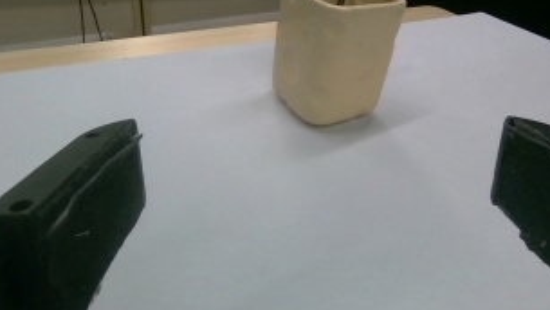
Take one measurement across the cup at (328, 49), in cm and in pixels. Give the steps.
Actual size ≈ 9.4 cm
Edges: (276, 43), (389, 56)
Size in the image = √((389 - 276)² + (56 - 43)²) = 114 px
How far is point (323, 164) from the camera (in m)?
0.30
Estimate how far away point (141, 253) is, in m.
0.22
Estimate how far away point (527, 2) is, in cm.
110.7
